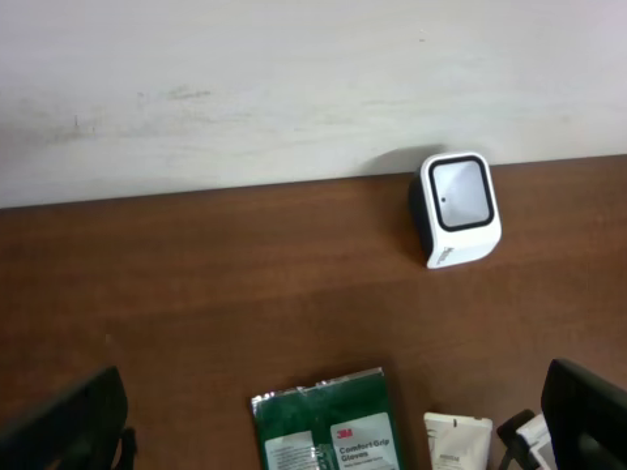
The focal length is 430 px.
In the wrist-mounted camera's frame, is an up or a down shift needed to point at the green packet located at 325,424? down
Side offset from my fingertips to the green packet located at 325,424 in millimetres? left: 13 millimetres
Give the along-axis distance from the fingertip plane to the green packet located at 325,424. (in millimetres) 236 millimetres
